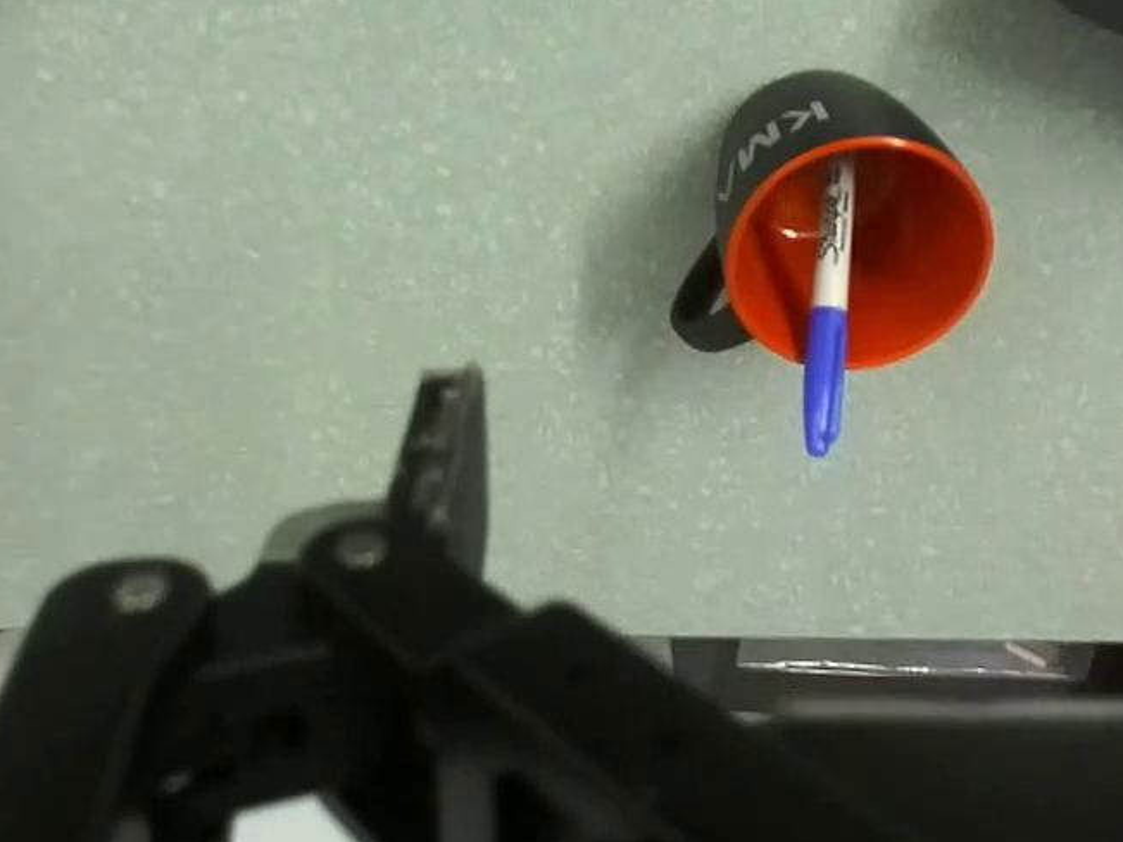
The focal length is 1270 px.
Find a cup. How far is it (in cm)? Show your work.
Location: (813, 116)
Edge pixels: (714, 194), (987, 275)
Span in pixels = sqrt((987 - 714)^2 + (275 - 194)^2) = 285 px
Real span ≈ 9.6 cm
Distance from the camera = focal length * real span / span in pixels = 1270 * 9.6 / 285 = 42.8 cm
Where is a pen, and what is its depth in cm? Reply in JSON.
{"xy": [835, 233], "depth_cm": 44.8}
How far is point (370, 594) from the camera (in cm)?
10.9
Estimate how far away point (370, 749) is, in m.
0.117
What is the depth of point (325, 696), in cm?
11.4
